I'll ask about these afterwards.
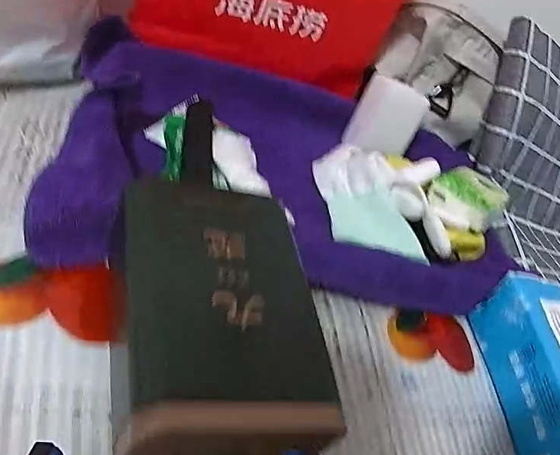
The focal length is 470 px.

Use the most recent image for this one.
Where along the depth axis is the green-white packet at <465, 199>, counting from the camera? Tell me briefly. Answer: 36.0 centimeters from the camera.
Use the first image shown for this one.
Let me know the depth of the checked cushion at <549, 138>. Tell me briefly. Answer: Estimated at 47.1 centimeters.
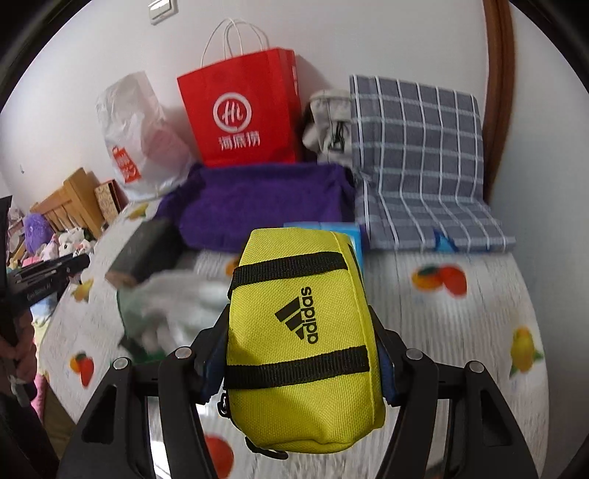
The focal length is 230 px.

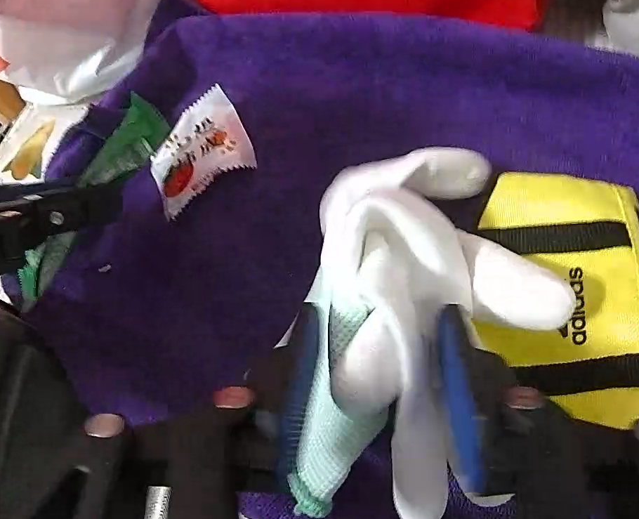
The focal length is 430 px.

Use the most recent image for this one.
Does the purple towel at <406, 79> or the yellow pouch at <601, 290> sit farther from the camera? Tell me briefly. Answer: The purple towel is deeper.
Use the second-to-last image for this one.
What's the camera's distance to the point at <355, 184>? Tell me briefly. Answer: 36.2 centimeters, roughly.
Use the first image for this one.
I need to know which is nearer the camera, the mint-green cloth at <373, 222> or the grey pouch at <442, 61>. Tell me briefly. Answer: That's the mint-green cloth.
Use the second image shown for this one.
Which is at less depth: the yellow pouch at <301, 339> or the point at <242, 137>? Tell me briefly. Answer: The nearer one is the yellow pouch at <301, 339>.
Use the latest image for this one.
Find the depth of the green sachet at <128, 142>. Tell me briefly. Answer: It's roughly 18.5 centimeters from the lens.
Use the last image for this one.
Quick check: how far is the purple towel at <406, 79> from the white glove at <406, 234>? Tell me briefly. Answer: My estimate is 11.3 centimeters.
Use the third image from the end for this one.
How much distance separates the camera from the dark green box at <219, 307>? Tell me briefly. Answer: 16.9 centimeters, roughly.
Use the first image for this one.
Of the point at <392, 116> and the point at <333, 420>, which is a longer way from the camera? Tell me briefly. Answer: I think the point at <392, 116>.
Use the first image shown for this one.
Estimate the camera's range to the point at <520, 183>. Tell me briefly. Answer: Approximately 48.5 centimeters.
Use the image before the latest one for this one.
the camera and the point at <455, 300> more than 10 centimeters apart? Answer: Yes
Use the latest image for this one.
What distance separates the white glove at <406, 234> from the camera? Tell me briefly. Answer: The camera is 12.2 centimeters from the white glove at <406, 234>.
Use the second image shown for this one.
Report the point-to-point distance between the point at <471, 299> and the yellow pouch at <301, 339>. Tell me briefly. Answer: Around 26.1 centimeters, point to point.
